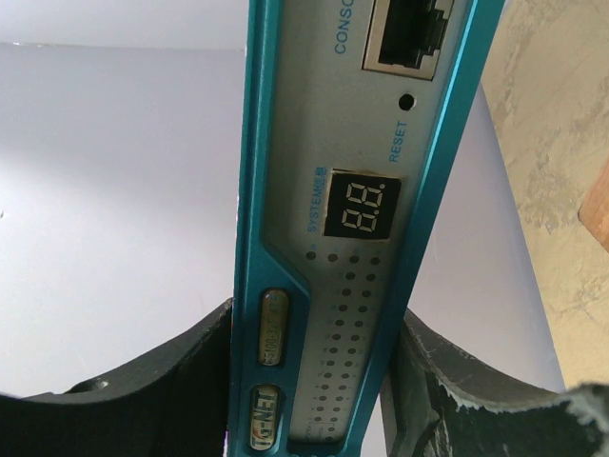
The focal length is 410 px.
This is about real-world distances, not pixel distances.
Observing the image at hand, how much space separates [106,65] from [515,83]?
0.610 metres

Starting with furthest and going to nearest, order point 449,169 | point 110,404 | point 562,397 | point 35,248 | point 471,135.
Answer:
point 471,135 > point 35,248 > point 449,169 > point 110,404 > point 562,397

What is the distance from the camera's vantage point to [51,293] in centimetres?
50.7

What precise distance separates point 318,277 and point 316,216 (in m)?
0.016

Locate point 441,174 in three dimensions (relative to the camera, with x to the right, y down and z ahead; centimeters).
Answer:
(2.8, -1.1, 8.1)

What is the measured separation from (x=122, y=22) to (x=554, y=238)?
673 millimetres

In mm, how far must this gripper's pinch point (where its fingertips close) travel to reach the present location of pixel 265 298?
57

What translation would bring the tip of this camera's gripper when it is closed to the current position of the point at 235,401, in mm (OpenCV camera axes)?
(-23, 21, -36)

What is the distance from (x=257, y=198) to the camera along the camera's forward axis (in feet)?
0.268

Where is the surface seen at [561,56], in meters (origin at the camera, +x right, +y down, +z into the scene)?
(0.294, -0.197, 0.441)

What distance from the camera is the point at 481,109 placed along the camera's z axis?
638 millimetres

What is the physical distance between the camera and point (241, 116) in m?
0.621

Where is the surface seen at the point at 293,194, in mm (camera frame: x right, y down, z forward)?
(-2, -7, 83)

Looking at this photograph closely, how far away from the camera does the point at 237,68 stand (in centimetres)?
65.9

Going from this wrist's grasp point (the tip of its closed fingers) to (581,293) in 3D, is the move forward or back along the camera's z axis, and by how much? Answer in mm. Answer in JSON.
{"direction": "forward", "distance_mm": 272}

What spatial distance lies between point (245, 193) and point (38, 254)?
547 mm

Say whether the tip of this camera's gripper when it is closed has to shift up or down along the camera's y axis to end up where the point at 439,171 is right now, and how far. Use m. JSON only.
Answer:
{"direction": "up", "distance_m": 0.037}

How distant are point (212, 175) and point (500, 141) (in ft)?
1.380

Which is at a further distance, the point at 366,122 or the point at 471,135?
the point at 471,135

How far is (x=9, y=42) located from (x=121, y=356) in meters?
0.533

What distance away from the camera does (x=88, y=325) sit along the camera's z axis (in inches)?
19.32

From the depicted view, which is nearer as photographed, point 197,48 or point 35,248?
point 35,248

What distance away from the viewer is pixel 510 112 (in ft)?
1.822

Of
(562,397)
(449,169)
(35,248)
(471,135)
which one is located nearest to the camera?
(562,397)

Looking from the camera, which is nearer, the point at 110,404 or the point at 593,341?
the point at 110,404

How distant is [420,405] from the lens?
0.252ft

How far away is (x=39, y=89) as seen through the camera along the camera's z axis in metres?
0.636
